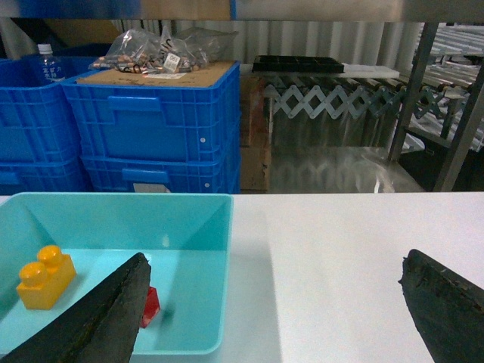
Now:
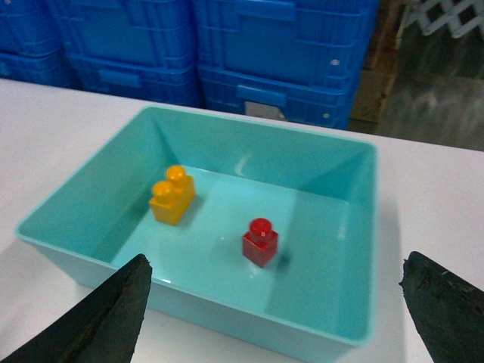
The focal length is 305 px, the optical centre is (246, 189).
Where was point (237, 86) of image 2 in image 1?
[122, 170]
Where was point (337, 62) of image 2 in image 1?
[205, 139]
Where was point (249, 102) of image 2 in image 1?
[136, 184]
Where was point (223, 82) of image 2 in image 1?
[108, 169]
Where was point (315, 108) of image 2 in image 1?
[196, 180]
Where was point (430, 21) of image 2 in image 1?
[291, 108]
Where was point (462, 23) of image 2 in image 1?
[313, 107]
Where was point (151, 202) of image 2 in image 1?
[18, 287]
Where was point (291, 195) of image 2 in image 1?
[174, 255]
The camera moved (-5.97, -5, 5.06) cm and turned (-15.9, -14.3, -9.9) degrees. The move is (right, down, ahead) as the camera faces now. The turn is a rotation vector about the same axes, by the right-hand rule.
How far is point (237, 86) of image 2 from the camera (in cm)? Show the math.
Match in image 1: (122, 170)
Lens distortion: small
With the camera's turn undone = (122, 170) rotated by (15.9, 14.3, 9.9) degrees = (211, 70)
Shift in x = 211 - 237 = -26 px
Pixels from centre = 211 - 246 = -35 px
Depth = (focal length · move right - pixels from centre · move ahead) / shift = (305 · (-5.97) - (-35) · 5.06) / (-26) = (-1820.85 - (-177.1)) / (-26) = -1643.75 / (-26) = 63.2 cm
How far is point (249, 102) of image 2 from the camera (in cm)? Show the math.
Match in image 1: (136, 184)
Lens distortion: small
With the camera's turn undone = (136, 184) rotated by (15.9, 14.3, 9.9) degrees = (223, 87)
Shift in x = 223 - 249 = -26 px
Pixels from centre = 223 - 246 = -23 px
Depth = (focal length · move right - pixels from centre · move ahead) / shift = (305 · (-5.97) - (-23) · 5.06) / (-26) = (-1820.85 - (-116.38)) / (-26) = -1704.47 / (-26) = 65.6 cm
